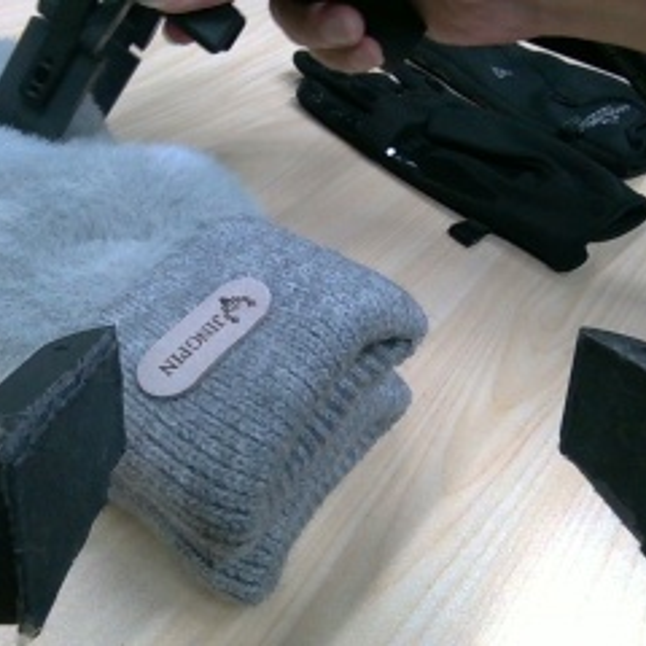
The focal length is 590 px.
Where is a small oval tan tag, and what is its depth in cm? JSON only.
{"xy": [219, 321], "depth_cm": 14.8}
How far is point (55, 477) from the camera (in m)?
0.07
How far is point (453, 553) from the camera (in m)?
0.17
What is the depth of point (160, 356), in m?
0.14
